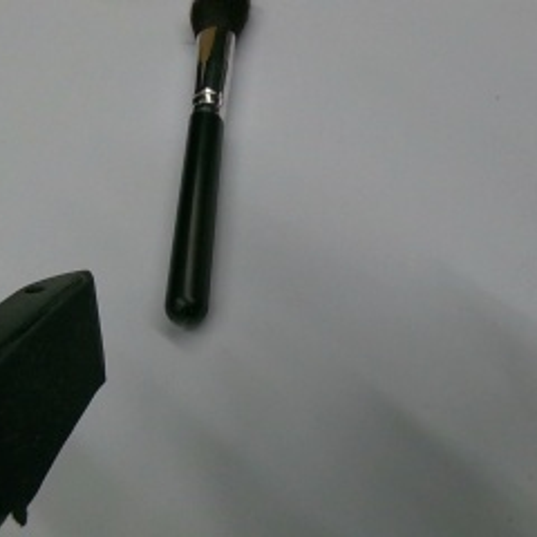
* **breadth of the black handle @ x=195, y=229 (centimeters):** 1
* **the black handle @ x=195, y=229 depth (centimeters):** 14
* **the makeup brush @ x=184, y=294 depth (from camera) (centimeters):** 13
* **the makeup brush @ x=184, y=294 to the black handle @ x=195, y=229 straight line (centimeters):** 2
